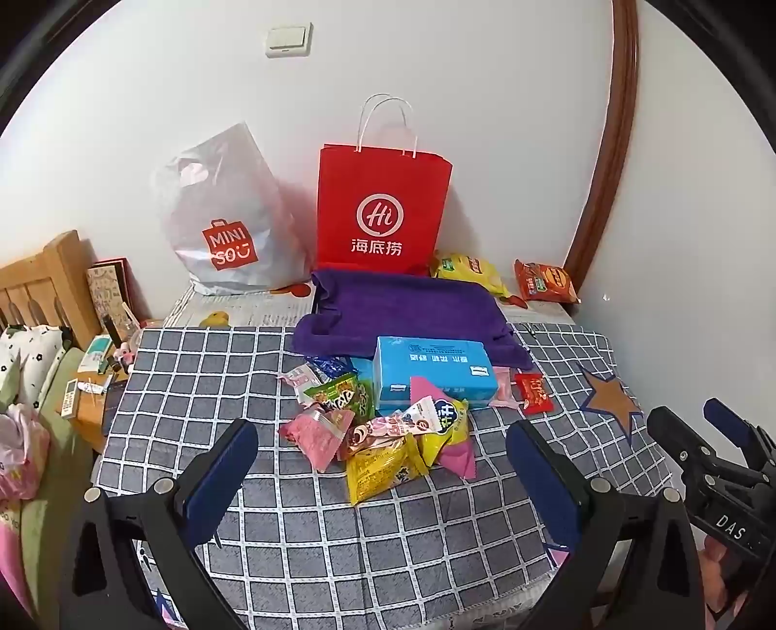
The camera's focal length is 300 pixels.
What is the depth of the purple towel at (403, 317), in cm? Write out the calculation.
Real size ≈ 34.1 cm
Opposite edges: (314, 312), (508, 324)
Apparent size = sqrt((508 - 314)^2 + (324 - 312)^2) = 194 px
Depth = focal length * real size / apparent size = 300 * 34.1 / 194 = 52.7 cm
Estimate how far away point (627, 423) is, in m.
0.381
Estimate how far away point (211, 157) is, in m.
0.322
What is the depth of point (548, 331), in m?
0.559
